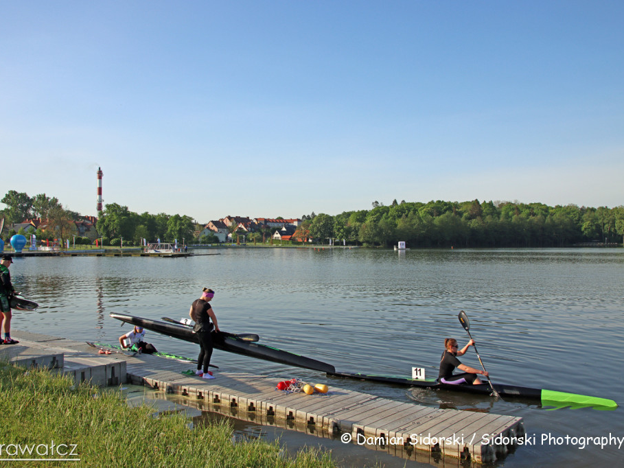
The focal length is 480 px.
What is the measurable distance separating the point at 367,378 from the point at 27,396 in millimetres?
8161

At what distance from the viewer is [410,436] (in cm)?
825

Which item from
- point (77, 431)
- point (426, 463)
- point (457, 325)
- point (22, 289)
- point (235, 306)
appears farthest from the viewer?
point (22, 289)

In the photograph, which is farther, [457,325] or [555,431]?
[457,325]

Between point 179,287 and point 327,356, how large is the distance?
2709 centimetres

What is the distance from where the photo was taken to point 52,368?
37.1 ft

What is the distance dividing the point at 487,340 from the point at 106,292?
2800 centimetres

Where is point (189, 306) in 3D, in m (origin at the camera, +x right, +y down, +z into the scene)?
(-7.16, 4.26, 27.80)

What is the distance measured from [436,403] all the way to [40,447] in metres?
8.41

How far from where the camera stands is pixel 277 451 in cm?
759

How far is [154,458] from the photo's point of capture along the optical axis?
6236 millimetres

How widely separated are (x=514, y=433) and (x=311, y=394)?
4.12 metres

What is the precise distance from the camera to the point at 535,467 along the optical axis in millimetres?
8177

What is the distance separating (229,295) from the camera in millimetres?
34451

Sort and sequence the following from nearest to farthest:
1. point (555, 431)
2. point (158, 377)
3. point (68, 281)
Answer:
point (555, 431) → point (158, 377) → point (68, 281)

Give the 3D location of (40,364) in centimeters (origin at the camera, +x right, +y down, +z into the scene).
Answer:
(-643, 309, 1123)

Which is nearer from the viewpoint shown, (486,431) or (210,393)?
(486,431)

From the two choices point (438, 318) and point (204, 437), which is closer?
point (204, 437)

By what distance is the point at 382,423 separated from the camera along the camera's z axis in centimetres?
882

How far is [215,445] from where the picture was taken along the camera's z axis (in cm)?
699

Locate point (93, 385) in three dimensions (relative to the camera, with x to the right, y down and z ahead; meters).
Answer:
(-4.93, 3.43, 10.66)

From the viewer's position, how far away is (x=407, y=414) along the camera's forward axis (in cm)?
933

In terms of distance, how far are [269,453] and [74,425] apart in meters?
2.92
